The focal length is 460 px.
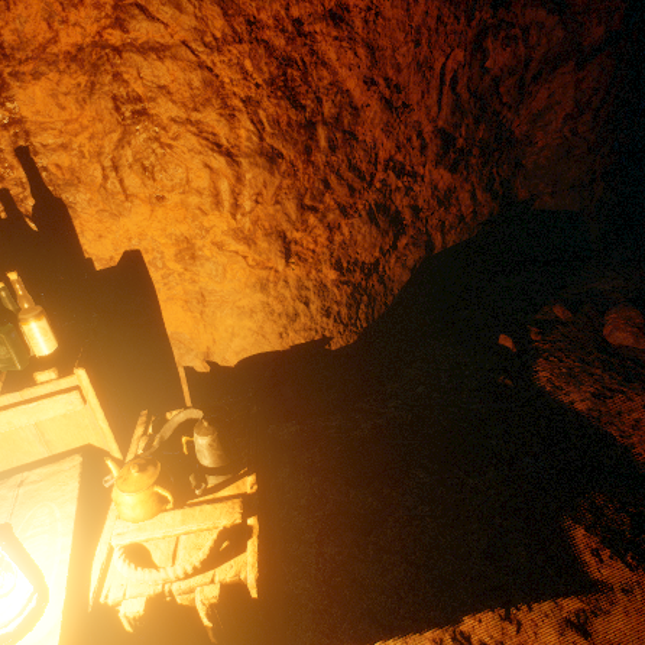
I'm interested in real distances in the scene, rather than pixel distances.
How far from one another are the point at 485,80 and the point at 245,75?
1.83 meters

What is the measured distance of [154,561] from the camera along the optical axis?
182cm

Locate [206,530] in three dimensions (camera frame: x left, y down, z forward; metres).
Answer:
(0.47, 0.81, 1.91)

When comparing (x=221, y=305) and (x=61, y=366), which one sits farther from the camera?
(x=221, y=305)

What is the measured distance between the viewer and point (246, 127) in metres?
2.48

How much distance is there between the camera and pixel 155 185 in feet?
8.27

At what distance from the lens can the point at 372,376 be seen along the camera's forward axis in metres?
3.30

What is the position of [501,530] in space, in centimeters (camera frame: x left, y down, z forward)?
(-76, 89, 226)

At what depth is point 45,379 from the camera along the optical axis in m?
2.12

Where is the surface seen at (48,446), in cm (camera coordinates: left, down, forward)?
(138, 61, 227)

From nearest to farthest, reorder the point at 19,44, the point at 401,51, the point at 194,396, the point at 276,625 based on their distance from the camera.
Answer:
the point at 276,625
the point at 19,44
the point at 401,51
the point at 194,396

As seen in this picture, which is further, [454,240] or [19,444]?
[454,240]

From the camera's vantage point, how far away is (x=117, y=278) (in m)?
2.90

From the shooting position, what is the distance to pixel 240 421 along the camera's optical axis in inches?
93.2

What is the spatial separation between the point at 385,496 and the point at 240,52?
2.46m

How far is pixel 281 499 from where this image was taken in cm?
260

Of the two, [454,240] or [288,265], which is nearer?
[288,265]

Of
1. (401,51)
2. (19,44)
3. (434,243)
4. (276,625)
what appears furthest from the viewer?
(434,243)

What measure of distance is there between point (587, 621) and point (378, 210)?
232 cm

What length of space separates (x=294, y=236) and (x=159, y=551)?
1.83m

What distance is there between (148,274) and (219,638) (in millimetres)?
1978

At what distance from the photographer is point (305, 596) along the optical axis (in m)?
2.16

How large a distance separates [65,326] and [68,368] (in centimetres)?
41
